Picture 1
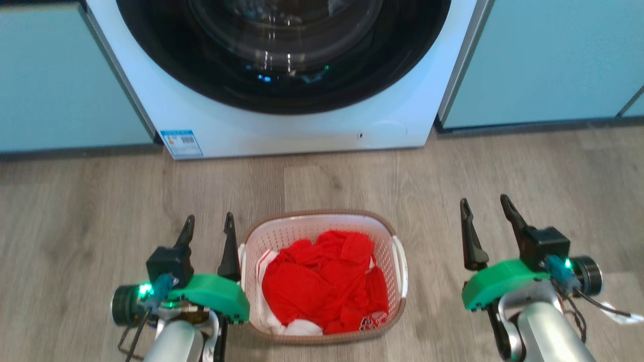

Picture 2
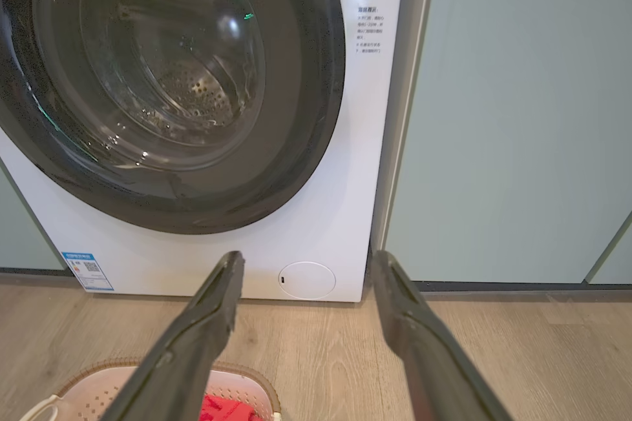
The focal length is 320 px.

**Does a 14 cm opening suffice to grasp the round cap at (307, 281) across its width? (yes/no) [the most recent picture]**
Yes

